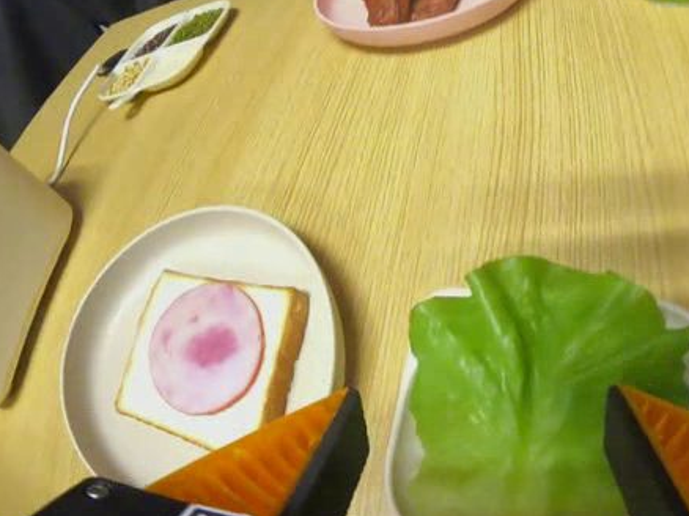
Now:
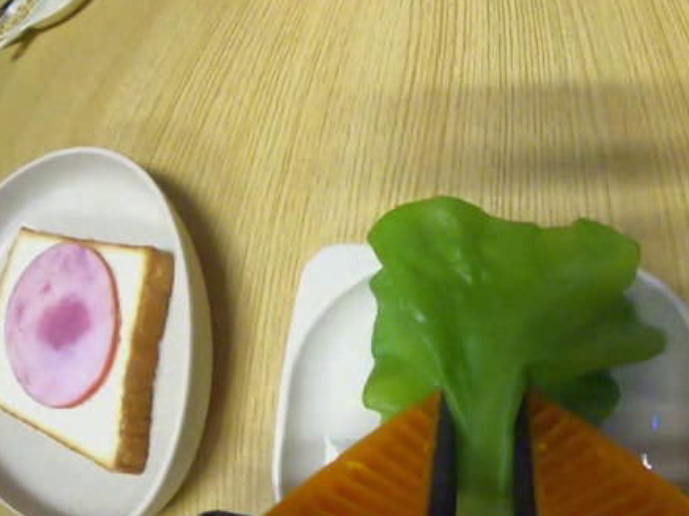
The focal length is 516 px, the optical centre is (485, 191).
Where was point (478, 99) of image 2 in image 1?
[555, 171]
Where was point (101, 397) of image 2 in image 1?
[243, 405]
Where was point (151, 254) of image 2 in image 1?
[293, 293]
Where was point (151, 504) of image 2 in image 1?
hidden
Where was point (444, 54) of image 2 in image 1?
[525, 132]
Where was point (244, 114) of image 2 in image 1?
[361, 181]
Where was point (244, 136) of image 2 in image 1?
[363, 200]
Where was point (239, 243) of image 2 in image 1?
[363, 286]
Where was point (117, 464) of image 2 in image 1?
hidden
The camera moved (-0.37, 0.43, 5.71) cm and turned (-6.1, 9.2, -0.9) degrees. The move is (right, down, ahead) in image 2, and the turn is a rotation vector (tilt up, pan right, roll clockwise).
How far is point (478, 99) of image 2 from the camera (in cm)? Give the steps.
In image 1: (555, 171)
Lens distortion: too large to triangulate
Estimated depth ≈ 23.1 cm
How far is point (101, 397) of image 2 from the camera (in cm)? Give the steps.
In image 1: (243, 405)
Lens distortion: too large to triangulate
Estimated depth ≈ 13.7 cm
